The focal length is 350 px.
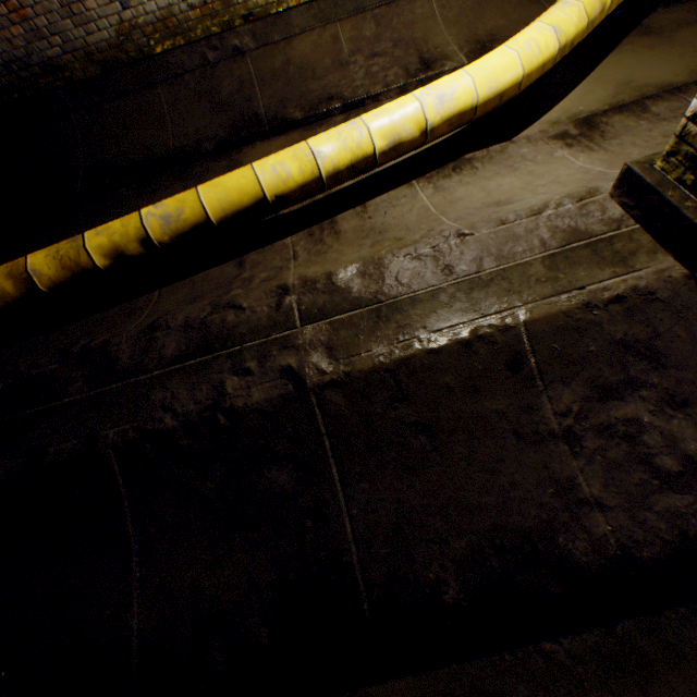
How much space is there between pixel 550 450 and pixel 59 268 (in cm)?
368

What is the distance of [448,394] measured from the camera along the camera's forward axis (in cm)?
199

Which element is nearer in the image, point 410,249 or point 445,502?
point 445,502

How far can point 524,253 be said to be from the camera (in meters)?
2.21

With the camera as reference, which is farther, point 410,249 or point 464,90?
point 464,90

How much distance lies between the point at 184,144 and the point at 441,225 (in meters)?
3.73

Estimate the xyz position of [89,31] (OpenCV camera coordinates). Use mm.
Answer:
(-3169, -3889, 4270)

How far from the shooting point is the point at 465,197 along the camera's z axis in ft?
9.69

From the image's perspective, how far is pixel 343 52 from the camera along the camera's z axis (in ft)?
15.0

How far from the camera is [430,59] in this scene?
14.2ft

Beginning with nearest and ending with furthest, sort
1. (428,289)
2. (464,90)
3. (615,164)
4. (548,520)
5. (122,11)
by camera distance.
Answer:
(548,520) → (428,289) → (615,164) → (464,90) → (122,11)

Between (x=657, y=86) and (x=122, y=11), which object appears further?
(x=122, y=11)

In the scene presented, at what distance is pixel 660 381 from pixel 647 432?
30 cm

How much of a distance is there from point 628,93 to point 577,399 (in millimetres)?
3625

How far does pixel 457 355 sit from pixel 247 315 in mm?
1396

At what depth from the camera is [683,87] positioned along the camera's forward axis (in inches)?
127

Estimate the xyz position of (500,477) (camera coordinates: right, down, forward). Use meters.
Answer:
(0.82, 0.70, 1.88)

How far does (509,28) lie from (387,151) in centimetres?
316

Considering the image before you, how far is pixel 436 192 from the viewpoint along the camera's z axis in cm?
311

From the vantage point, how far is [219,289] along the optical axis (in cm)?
284

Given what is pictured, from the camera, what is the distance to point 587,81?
3746 mm

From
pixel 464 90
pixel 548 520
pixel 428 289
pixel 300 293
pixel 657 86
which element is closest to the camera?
pixel 548 520

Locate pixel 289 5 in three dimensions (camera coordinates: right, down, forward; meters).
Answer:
(-0.76, -4.41, 4.49)
